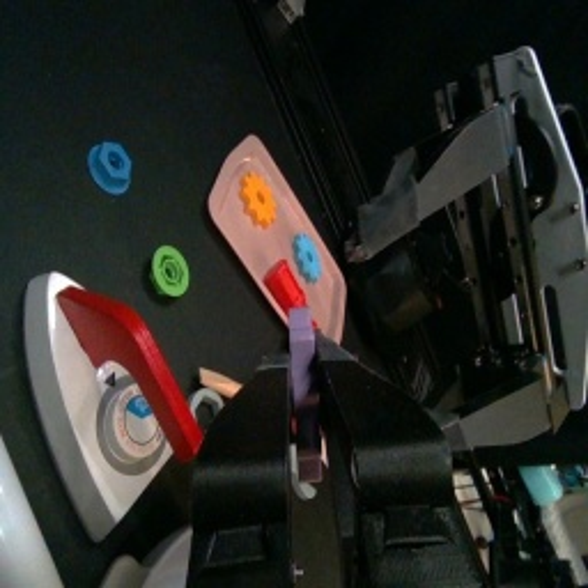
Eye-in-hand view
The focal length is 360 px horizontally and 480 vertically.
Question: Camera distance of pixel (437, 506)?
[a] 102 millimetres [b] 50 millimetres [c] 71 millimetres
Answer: c

